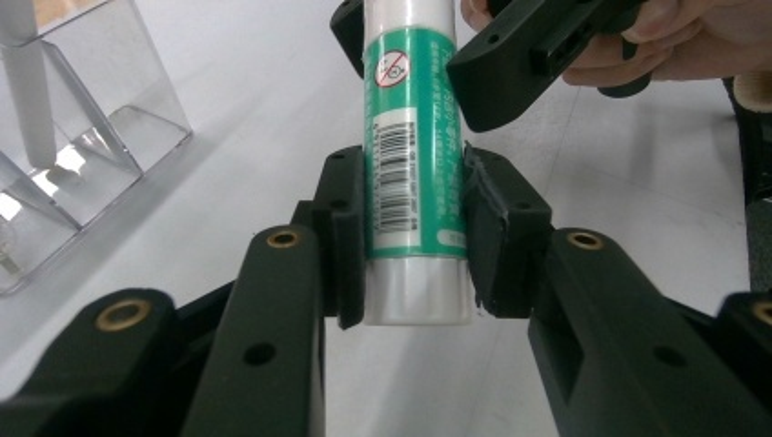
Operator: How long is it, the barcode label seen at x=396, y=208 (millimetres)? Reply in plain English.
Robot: At its longest, the barcode label seen at x=396, y=208 measures roughly 29 millimeters.
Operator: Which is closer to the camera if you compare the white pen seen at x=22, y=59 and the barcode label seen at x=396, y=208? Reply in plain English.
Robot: Measured from the camera, the closer of the white pen seen at x=22, y=59 and the barcode label seen at x=396, y=208 is the barcode label.
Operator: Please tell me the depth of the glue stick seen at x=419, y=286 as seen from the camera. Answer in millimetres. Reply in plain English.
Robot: The scene depth at the glue stick seen at x=419, y=286 is 92 millimeters.
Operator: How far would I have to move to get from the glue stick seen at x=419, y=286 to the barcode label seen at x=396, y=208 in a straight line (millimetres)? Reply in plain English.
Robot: Between the glue stick seen at x=419, y=286 and the barcode label seen at x=396, y=208, the distance is 20 millimeters.
